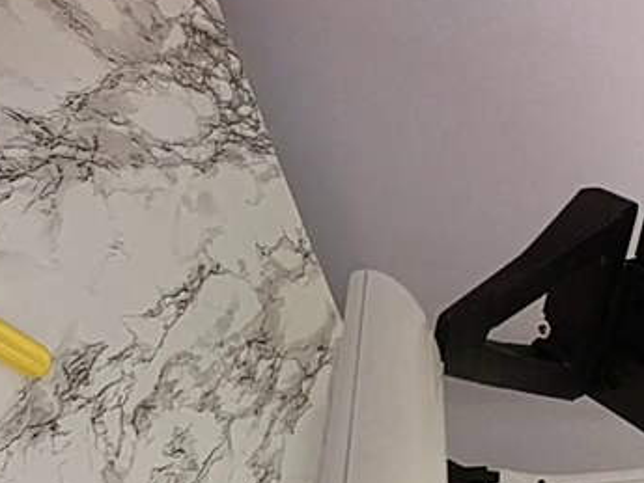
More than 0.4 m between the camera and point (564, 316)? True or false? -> false
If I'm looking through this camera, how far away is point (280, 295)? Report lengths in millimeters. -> That's 565 mm.
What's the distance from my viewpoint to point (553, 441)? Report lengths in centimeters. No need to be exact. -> Roughly 68 cm.
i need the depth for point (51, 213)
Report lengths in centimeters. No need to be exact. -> 36 cm, roughly.
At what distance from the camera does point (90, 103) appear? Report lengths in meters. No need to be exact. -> 0.41 m or so.
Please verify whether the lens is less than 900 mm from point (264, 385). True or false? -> true
